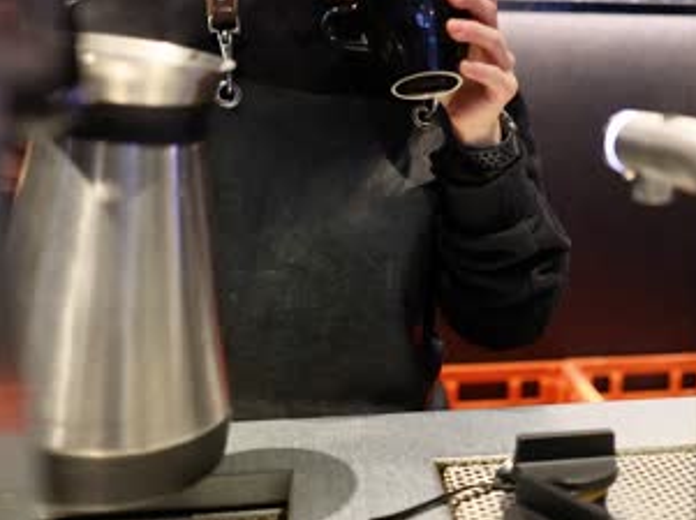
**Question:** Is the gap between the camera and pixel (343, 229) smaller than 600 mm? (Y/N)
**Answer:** N.

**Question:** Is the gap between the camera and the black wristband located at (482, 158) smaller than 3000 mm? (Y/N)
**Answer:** Y.

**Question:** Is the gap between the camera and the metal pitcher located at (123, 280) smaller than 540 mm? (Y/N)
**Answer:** N.

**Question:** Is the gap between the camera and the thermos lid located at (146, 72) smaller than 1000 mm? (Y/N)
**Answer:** Y.

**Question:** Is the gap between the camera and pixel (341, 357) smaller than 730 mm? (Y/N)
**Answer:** N.

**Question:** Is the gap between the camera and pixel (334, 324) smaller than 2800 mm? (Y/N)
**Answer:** Y.

